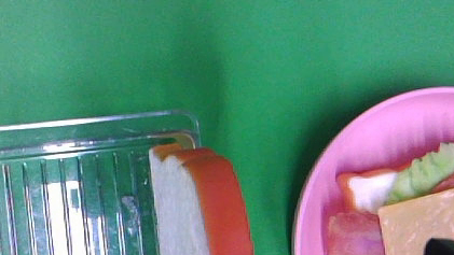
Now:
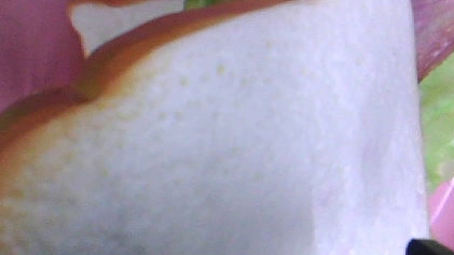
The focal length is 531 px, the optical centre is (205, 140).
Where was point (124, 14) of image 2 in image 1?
[370, 181]
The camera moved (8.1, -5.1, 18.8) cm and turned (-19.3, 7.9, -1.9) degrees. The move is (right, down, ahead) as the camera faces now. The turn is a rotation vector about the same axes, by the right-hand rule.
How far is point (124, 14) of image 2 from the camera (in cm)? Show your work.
In image 1: (370, 181)
Lens distortion: small
With the camera's turn undone = (370, 181) rotated by (19.3, -7.9, 1.9) degrees = (297, 5)
Disparity in x = 297 − 124 = 173 px
Pixels from centre = 297 − 205 = 92 px
Depth = (focal length × move right − pixels from centre × move ahead) ÷ disparity = (531 × 8.1 − 92 × 18.8) ÷ 173 = (4301.1 − 1729.6) ÷ 173 = 2571.5 ÷ 173 = 14.9 cm
